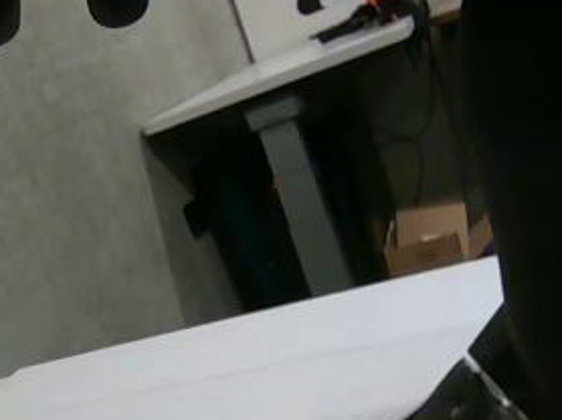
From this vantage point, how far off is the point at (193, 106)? 70.6 in.
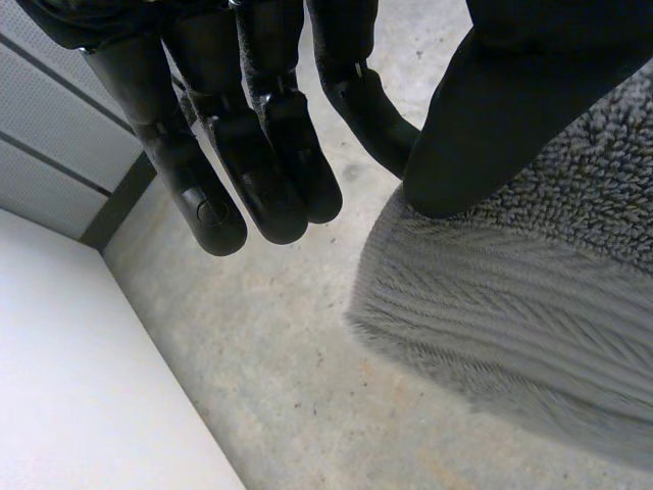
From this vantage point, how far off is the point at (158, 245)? 39.9 in.
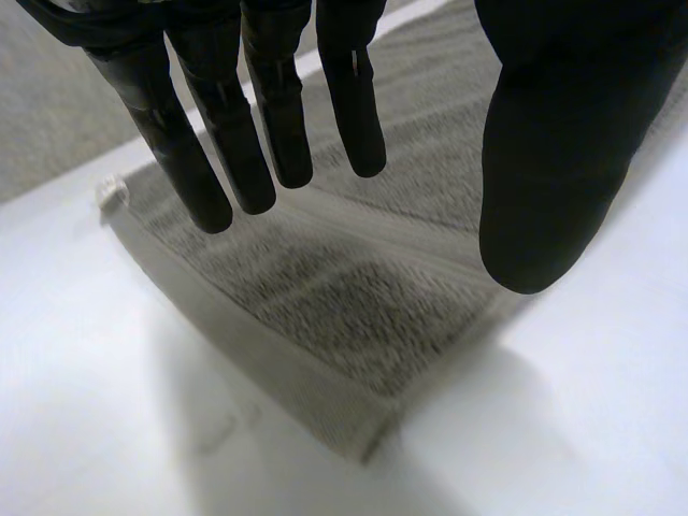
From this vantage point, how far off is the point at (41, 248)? 13.2 in.
